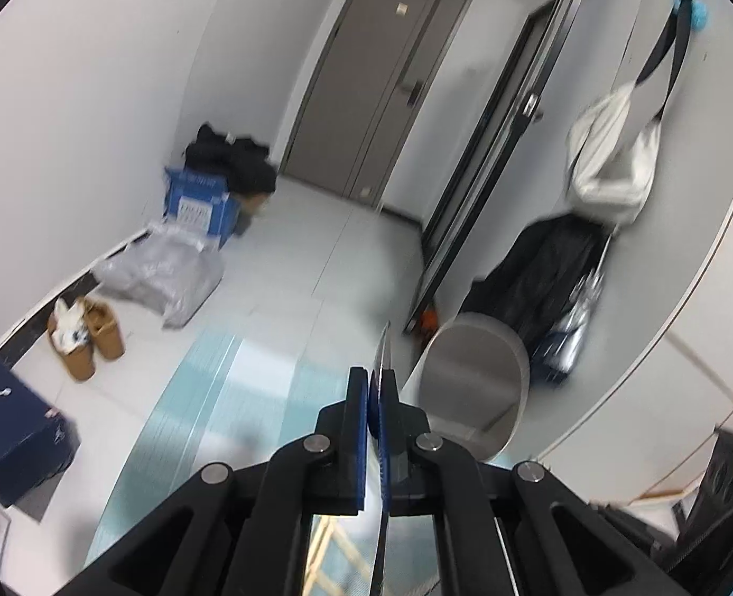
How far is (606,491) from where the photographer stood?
0.34m

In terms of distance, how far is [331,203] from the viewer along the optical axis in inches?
91.02

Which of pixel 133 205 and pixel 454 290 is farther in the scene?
pixel 454 290

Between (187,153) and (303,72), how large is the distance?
58.93 inches

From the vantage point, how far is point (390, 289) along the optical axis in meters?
1.58

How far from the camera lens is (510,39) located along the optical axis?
66.42 inches

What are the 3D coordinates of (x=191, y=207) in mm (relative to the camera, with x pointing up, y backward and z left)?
(369, -1150, 709)

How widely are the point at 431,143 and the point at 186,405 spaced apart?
2.42 m

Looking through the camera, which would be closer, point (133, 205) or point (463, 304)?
point (463, 304)

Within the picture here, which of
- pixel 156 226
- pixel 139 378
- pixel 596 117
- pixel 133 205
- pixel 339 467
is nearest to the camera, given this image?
pixel 339 467

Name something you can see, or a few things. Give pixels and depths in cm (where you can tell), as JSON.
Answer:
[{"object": "holder", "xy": [475, 383], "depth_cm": 27.5}, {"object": "blue box", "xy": [201, 203], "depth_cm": 114.2}, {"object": "metal spoon", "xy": [383, 357]}]

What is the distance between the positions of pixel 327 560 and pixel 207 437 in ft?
0.54

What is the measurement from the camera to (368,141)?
228.1 cm

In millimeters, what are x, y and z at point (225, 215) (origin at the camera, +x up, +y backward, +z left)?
(332, -1198, 566)

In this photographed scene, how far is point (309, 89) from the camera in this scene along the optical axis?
2.08m

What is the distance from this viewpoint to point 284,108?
2.07 meters

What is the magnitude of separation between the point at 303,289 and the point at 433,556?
3.769 feet

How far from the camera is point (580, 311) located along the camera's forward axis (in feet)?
1.64
